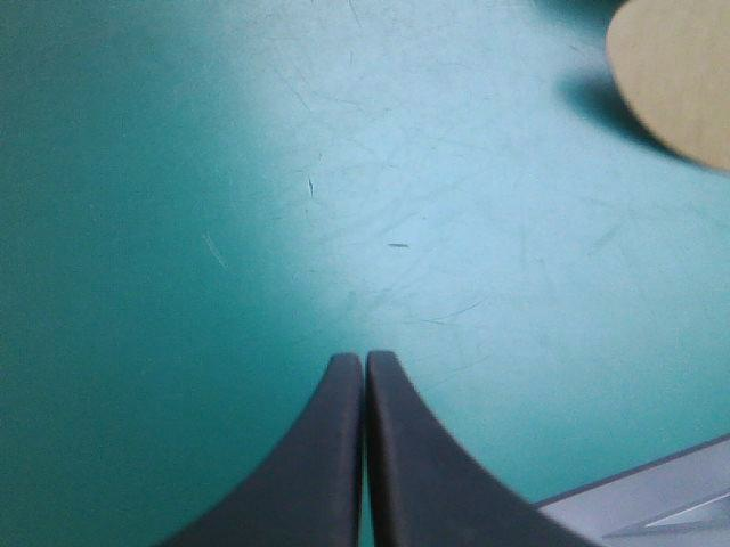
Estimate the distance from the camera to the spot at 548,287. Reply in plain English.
About 26.2cm from the camera.
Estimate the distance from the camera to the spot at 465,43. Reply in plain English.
About 27.9cm from the camera.
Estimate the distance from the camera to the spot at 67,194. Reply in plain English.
About 25.9cm from the camera.
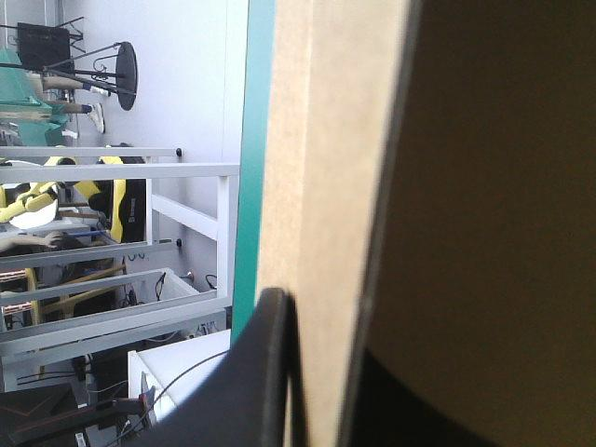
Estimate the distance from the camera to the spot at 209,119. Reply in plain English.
About 276.4cm from the camera.
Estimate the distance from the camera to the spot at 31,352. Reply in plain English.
About 196.7cm from the camera.
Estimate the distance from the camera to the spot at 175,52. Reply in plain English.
About 302.4cm from the camera.
